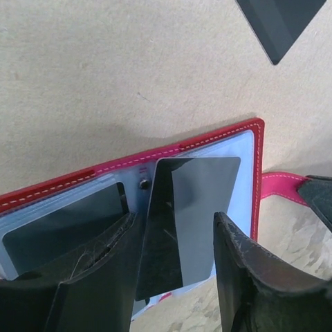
distance the red card holder near [33, 197] to the black card near [280, 20] = 0.152 metres.
closer to camera (the red card holder near [33, 197] vs the black card near [280, 20]) = The red card holder.
camera range to the grey credit card near [199, 207] = 0.165 metres.
distance between the grey credit card near [199, 207] and the point at [50, 156] = 0.081 metres.
the point at [50, 156] camera distance = 0.128 metres.
lens-to-point at [25, 255] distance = 0.129 metres.
camera-to-point at [76, 110] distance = 0.126 metres.
far object the point at [257, 186] vs the point at [201, 101] = The point at [257, 186].
